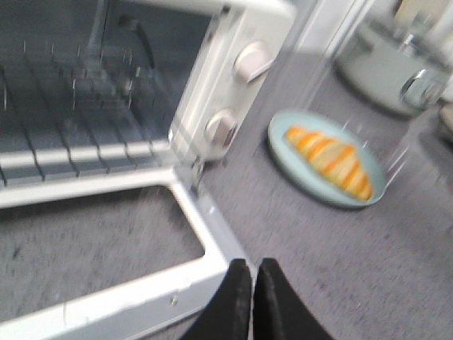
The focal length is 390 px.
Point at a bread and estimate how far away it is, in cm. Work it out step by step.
Location: (332, 157)
Edge pixels: (288, 129), (370, 182)
Size in pixels = sqrt((370 - 288)**2 + (182 - 129)**2) = 98 px
Real size ~ 14.2 cm
Depth = focal length * real size / size in pixels = 390 * 14.2 / 98 = 56.5 cm
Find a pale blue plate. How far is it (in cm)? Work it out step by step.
Location: (291, 163)
Edge pixels: (270, 123), (381, 197)
Size in pixels = sqrt((381 - 270)**2 + (197 - 123)**2) = 133 px
Real size ~ 19.1 cm
Depth = focal length * real size / size in pixels = 390 * 19.1 / 133 = 56.0 cm
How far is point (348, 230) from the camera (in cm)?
49.2
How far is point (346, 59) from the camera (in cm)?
87.1
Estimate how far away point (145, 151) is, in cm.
41.2
